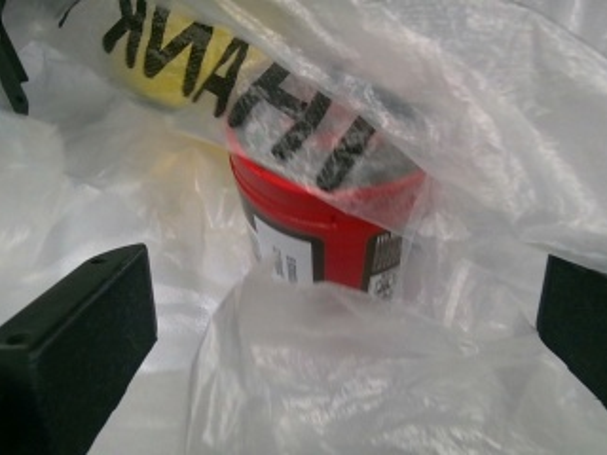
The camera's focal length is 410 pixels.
Q: Between the red can seen at 325,228 and the point at 270,364, what's the distance, in cm?
A: 4.8 cm
Q: Estimate how far the point at 114,141 lies from the point at 129,215 in the physical scene. [cm]
A: 5.4 cm
Q: What's the z-distance of the red can seen at 325,228 from the camera, in cm?
A: 10.9 cm
